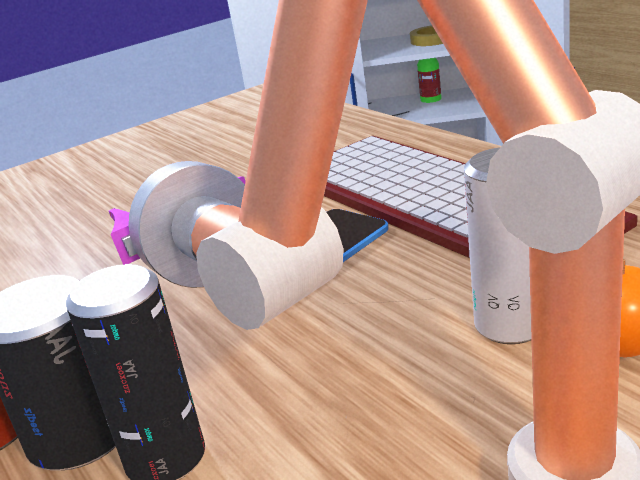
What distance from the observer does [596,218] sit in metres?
0.302

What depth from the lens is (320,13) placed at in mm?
342

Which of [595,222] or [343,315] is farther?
[343,315]

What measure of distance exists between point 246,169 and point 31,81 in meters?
3.965

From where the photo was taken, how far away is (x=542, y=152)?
12.07 inches

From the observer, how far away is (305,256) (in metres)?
0.390

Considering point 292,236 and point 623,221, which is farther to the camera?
point 292,236

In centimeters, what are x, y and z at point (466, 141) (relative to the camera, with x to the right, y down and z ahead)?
(17.3, -11.6, 90.9)

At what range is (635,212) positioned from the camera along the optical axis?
2.289ft

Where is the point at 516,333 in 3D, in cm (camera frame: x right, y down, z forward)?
(13.9, 6.6, 54.4)

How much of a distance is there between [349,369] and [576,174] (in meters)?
0.293

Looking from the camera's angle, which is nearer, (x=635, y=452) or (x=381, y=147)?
(x=635, y=452)

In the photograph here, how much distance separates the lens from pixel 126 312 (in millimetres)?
421

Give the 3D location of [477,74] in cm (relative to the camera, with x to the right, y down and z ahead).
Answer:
(6.6, -6.9, 32.3)

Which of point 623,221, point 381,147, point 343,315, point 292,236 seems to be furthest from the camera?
point 381,147

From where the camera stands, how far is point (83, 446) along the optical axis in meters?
0.497

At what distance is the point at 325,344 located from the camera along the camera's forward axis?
588 millimetres

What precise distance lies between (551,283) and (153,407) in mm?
240

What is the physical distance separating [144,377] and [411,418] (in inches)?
6.88

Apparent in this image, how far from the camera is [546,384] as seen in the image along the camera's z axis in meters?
0.372

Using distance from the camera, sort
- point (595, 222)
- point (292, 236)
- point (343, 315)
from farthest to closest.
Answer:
point (343, 315)
point (292, 236)
point (595, 222)

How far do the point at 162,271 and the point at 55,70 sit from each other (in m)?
4.521

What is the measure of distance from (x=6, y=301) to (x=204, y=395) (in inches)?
5.96
